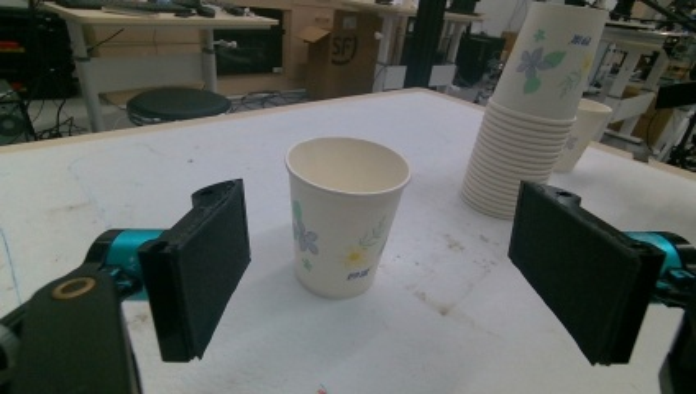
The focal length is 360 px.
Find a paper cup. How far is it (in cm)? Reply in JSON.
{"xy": [542, 82], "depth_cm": 27.1}
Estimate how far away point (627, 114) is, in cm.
251.0
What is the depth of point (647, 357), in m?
0.207
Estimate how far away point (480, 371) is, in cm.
18.6
